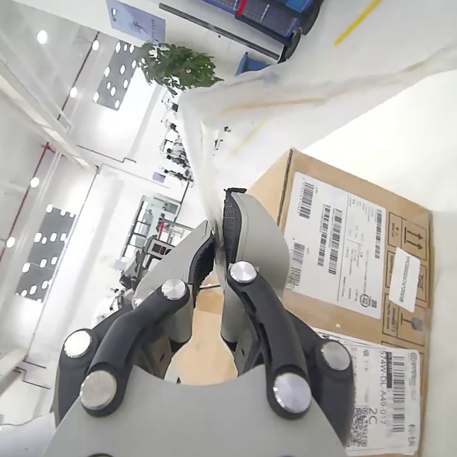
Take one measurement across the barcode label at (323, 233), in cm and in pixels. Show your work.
Real size ≈ 5.1 cm
Opposite edges: (320, 266), (327, 205)
Apparent size = sqrt((327 - 320)^2 + (266 - 205)^2) = 61 px
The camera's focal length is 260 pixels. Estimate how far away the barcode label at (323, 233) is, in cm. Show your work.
Depth = focal length * real size / apparent size = 260 * 5.1 / 61 = 21.7 cm
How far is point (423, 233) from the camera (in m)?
0.25
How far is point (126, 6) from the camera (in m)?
2.81
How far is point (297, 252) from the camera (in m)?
0.20
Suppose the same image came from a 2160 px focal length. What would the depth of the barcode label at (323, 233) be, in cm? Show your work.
Depth = focal length * real size / apparent size = 2160 * 5.1 / 61 = 180.6 cm
